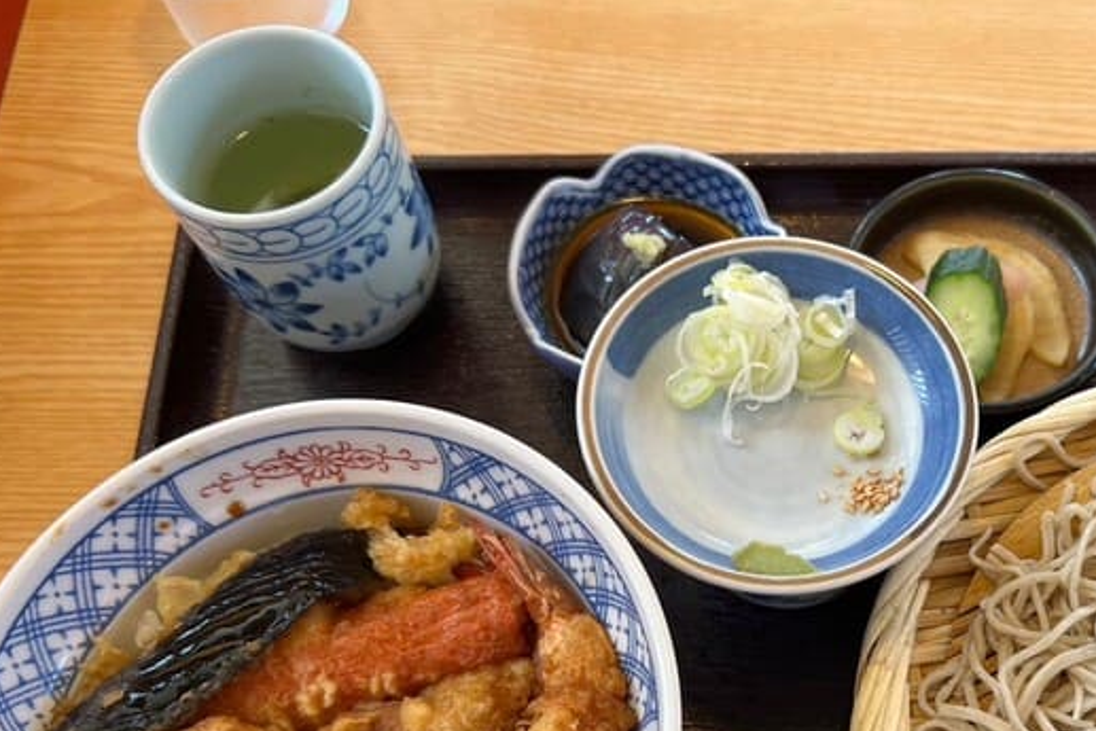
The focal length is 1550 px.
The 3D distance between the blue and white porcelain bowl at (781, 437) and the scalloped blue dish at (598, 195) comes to 10.3 cm.
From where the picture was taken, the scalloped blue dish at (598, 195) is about 49.5 cm away.
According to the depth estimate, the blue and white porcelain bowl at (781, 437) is 46.3 cm from the camera.
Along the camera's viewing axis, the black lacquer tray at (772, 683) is 44.6 cm out.
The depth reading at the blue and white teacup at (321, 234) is 42.5 cm.
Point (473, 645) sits 39.7 cm from the camera.
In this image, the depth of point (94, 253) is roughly 52.0 cm.
